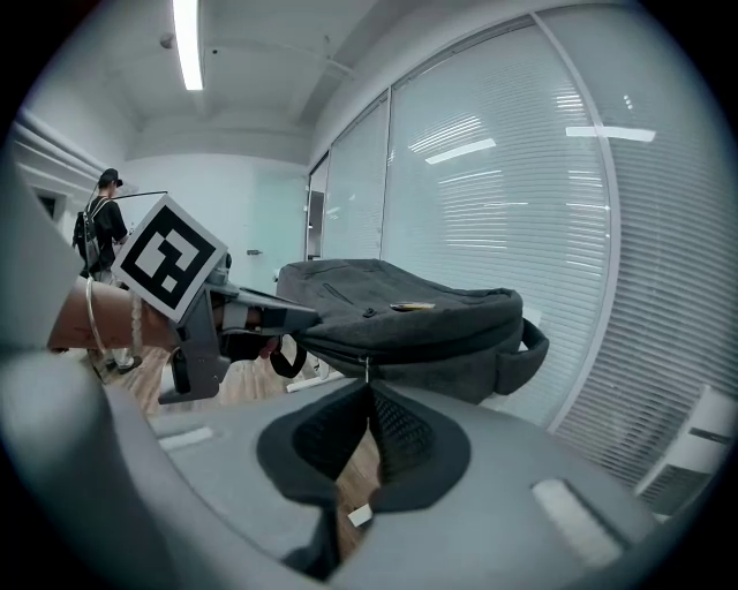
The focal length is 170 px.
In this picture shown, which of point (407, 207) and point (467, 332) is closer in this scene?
point (467, 332)

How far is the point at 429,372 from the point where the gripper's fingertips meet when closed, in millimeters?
56

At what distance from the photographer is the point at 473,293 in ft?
1.069

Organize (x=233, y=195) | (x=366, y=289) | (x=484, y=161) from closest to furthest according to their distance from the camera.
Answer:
(x=366, y=289)
(x=484, y=161)
(x=233, y=195)

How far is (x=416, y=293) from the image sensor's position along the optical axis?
36.9 centimetres

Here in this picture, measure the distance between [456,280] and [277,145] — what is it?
346.1cm

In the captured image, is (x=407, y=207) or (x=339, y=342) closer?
(x=339, y=342)

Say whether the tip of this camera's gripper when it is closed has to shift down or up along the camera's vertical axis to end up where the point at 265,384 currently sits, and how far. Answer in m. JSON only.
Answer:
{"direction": "down", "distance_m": 0.689}

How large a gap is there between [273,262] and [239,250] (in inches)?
22.70

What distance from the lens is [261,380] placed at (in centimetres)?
121.5

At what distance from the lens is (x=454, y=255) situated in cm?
73.5

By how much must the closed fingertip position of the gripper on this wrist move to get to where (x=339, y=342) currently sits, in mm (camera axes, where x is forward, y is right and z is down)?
(29, -18, -13)

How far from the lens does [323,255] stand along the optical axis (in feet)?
6.779

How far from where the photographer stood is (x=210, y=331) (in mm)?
109

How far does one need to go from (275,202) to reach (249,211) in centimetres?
43.1

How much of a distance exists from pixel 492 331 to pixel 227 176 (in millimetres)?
3426

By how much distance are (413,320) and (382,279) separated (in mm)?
319

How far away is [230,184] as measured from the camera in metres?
1.974

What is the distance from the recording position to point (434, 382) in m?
0.125

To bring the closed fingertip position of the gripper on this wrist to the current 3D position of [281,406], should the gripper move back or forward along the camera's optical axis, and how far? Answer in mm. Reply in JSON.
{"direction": "back", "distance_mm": 45}

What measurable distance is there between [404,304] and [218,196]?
321.0cm

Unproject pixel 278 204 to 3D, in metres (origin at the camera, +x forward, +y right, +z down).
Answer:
(2.472, -1.499, -1.441)

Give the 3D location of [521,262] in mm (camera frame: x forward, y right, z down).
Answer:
(508, 547, -111)

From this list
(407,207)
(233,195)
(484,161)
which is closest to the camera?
(484,161)

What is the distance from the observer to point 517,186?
1.554 ft

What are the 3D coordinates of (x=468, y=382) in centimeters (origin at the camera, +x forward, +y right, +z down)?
(12.6, 8.3, 7.5)

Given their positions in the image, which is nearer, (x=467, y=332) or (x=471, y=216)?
(x=467, y=332)
